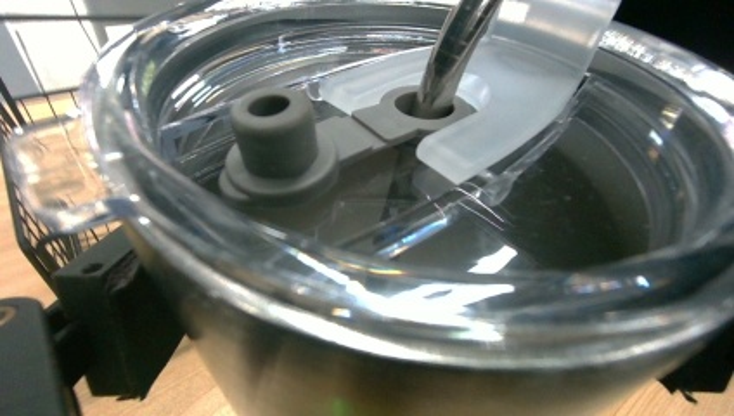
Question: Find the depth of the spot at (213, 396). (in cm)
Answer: 18.9

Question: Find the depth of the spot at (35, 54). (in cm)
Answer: 158.8

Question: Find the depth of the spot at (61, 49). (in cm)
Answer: 166.1

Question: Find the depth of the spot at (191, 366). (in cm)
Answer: 20.0

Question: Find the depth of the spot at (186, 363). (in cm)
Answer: 20.1

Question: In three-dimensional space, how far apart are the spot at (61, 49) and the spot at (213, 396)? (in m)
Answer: 2.112

